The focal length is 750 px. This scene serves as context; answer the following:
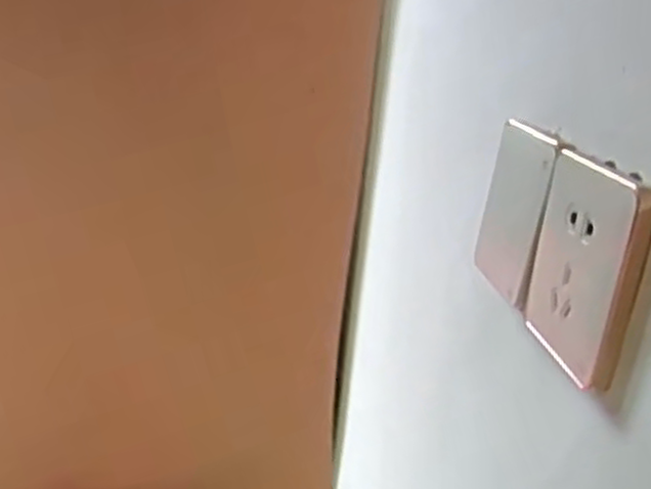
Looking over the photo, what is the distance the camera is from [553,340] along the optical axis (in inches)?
14.06

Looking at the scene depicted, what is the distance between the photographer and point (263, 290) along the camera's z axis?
120 mm

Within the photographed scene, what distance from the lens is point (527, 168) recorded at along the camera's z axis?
404 millimetres

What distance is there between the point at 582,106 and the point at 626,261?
0.313 ft

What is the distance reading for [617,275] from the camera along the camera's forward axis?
307 mm

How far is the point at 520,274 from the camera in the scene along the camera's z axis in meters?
0.396

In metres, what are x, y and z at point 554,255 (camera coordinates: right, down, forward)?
(0.107, 0.008, 0.360)

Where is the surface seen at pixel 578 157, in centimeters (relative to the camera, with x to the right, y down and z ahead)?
(11.3, -3.6, 35.4)

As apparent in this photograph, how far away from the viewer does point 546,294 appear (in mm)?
363

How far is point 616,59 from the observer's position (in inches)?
13.53

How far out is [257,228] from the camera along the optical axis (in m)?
0.121

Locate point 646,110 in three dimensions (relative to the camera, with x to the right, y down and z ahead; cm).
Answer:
(12.7, -4.9, 31.7)

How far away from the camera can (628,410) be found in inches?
11.98
